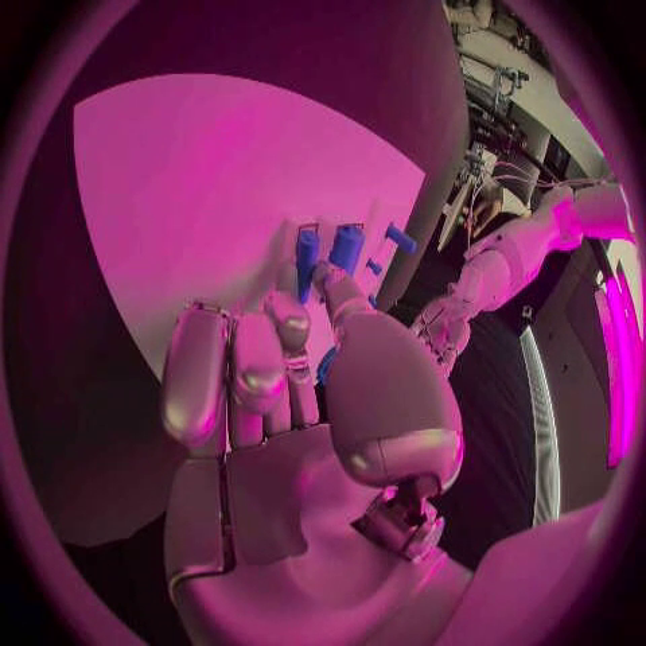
**Estimate the distance that separates the blue block @ (307, 252) and the point at (276, 268). Give it in metres.**
0.032m

**Please tell me the depth of the blue block @ (307, 252) as seen from the camera.
Options: 0.182m | 0.119m**
0.119m

**Which sits closer to the camera, the point at (240, 155) or the point at (395, 164), in this frame?
Options: the point at (240, 155) | the point at (395, 164)**
the point at (240, 155)

**Which is further into the scene, the point at (238, 155) or the point at (276, 268)?
Options: the point at (238, 155) | the point at (276, 268)**
the point at (276, 268)

